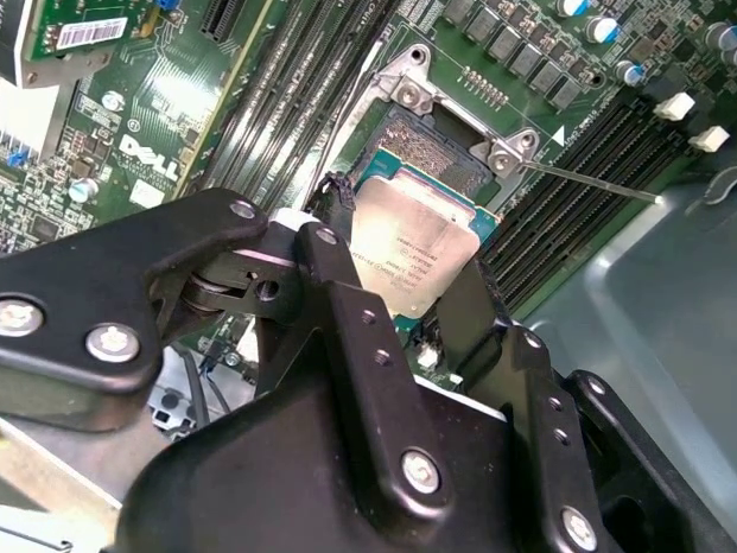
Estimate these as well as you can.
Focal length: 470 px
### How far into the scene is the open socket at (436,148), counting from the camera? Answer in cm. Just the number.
19.3

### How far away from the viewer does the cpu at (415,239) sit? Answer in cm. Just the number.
15.2

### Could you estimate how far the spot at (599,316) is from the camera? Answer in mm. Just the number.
201

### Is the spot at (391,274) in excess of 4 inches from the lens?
Yes.

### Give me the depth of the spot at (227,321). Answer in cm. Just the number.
25.0

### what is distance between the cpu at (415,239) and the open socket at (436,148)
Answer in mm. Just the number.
59

